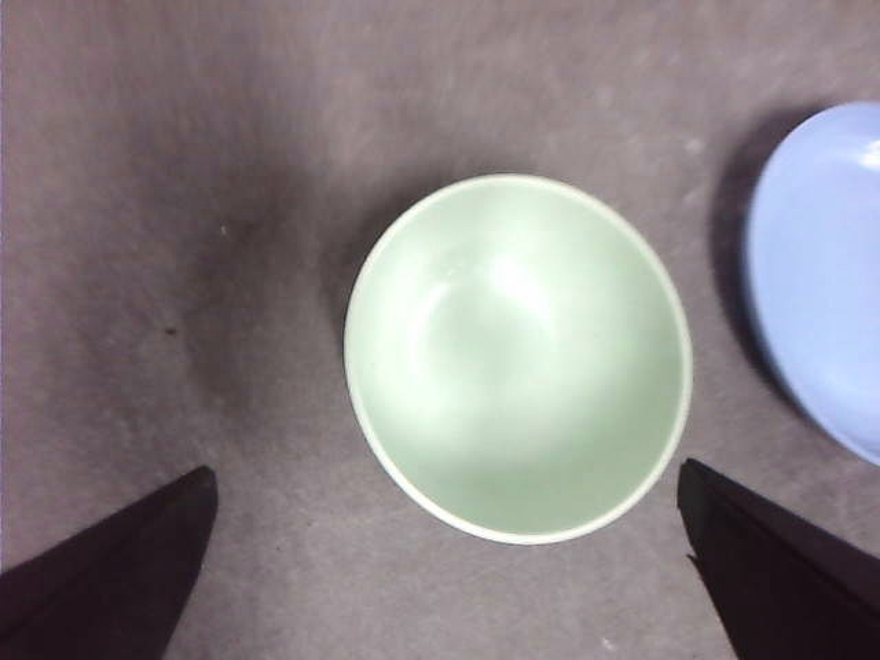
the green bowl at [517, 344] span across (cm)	13.5
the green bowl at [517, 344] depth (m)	0.289
